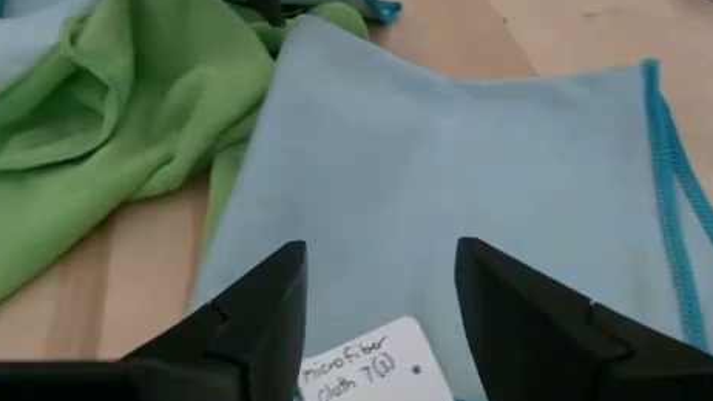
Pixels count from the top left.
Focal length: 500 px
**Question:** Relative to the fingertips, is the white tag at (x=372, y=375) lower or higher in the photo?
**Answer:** In the photo, the white tag at (x=372, y=375) appears lower than the fingertips.

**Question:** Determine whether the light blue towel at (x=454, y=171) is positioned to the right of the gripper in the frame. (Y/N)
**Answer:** Y.

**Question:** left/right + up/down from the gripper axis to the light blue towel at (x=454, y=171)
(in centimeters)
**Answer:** Go 4.8 cm right and 2.8 cm down.

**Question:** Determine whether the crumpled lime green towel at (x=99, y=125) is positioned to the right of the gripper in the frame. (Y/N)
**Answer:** N.

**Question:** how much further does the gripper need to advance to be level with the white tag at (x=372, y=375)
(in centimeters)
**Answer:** About 4.8 cm along the axis.

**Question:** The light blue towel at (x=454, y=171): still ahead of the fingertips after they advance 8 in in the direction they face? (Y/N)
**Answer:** N.

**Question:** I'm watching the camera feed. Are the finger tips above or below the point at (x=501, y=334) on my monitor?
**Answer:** The finger tips appear above the point at (x=501, y=334) in the photo.

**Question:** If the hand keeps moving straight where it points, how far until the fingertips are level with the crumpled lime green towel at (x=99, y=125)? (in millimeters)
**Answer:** Approximately 150 mm.

